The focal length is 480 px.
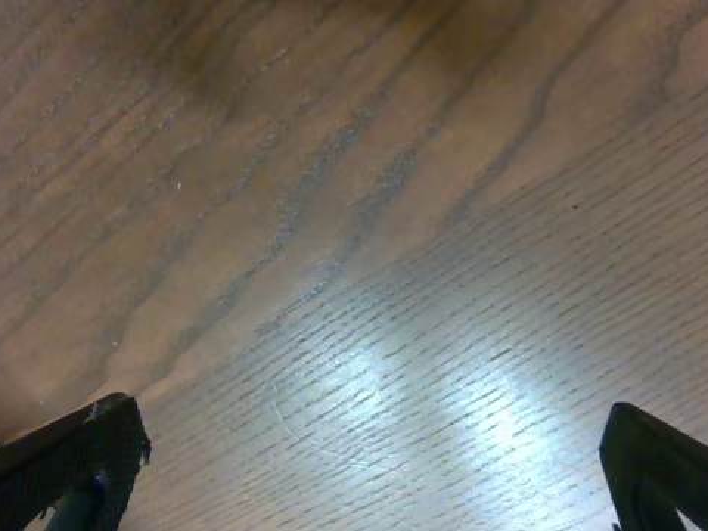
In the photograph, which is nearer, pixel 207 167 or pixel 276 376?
pixel 207 167

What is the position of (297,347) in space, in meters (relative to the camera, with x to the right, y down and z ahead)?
(-0.021, 0.031, 0.181)

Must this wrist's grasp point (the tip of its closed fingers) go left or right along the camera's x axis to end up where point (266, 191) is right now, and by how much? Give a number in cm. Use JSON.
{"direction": "left", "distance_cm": 3.1}

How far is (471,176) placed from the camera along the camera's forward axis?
15.5cm

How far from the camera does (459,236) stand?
0.162 meters

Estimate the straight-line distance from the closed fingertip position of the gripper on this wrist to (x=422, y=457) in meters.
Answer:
0.112

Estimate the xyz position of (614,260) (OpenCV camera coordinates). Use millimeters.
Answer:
(89, -2, 161)

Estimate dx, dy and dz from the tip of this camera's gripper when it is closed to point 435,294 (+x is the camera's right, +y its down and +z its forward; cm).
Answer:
(2.7, -2.4, 7.5)

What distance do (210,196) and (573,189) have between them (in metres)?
0.121

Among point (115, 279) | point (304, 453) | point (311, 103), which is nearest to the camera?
point (311, 103)

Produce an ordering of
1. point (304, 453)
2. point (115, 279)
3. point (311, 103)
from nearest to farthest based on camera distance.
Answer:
point (311, 103) < point (115, 279) < point (304, 453)

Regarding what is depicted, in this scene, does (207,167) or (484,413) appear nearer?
(207,167)

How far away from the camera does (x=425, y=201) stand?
0.159 metres

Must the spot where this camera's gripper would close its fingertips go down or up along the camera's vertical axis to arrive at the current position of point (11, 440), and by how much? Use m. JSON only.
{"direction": "down", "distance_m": 0.040}

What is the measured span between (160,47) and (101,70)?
2.1 centimetres

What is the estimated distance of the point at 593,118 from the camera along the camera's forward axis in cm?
14.6

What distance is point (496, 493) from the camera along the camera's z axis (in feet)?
0.651

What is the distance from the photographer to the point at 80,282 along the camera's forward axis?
0.178m

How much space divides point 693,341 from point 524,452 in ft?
0.247

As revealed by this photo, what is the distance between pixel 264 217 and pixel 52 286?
3.40 inches

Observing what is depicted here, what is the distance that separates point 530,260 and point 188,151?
0.396 ft

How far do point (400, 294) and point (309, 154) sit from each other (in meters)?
0.058

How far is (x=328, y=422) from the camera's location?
0.629 ft

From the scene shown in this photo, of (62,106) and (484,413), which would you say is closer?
(62,106)

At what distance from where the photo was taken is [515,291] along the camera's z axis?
16.7 cm

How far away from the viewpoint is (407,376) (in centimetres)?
18.2

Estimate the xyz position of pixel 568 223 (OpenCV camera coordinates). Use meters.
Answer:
(0.072, -0.014, 0.158)
